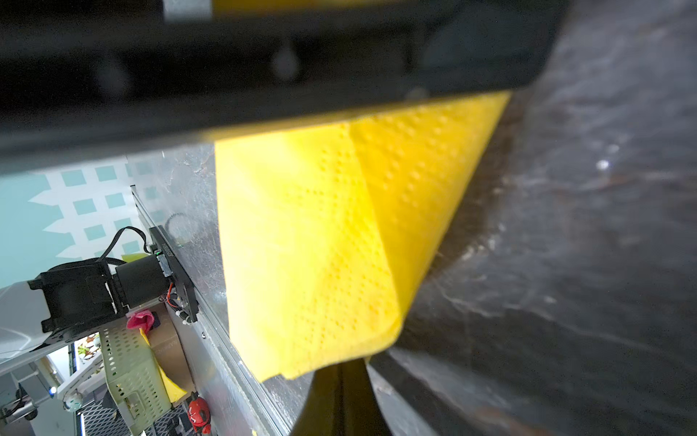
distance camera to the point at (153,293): 35 cm
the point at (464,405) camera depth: 7 cm
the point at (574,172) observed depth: 4 cm
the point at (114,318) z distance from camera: 31 cm
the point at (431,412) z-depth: 8 cm
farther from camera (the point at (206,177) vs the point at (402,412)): the point at (206,177)
